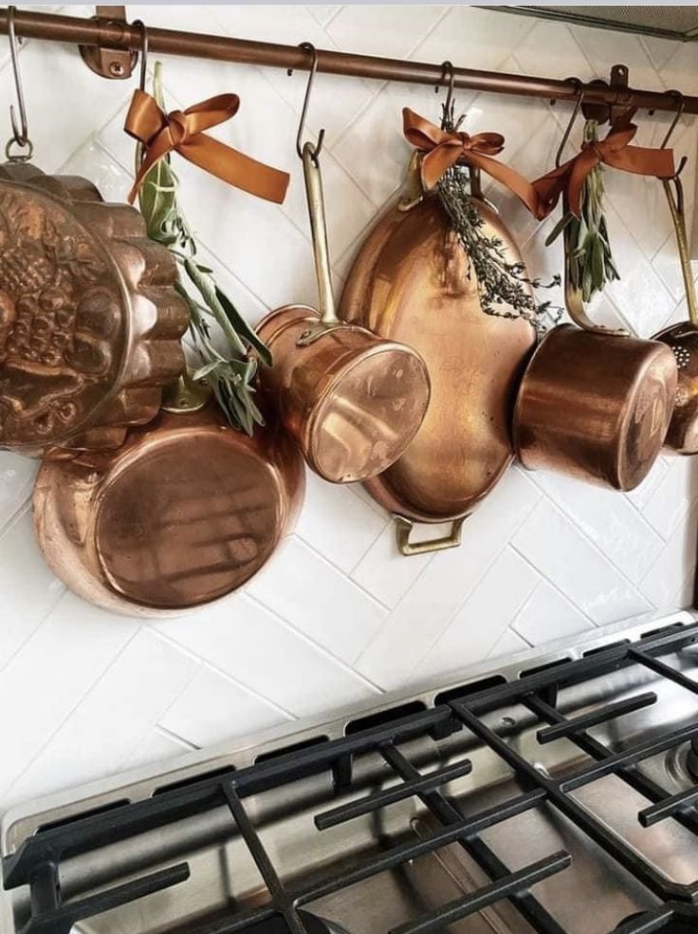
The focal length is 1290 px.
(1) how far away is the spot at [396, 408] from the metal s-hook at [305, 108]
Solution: around 0.265 meters
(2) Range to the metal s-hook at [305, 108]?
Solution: around 1.094 meters
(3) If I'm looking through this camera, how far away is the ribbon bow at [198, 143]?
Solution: around 1.029 meters
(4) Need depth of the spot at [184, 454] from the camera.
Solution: around 1.071 meters
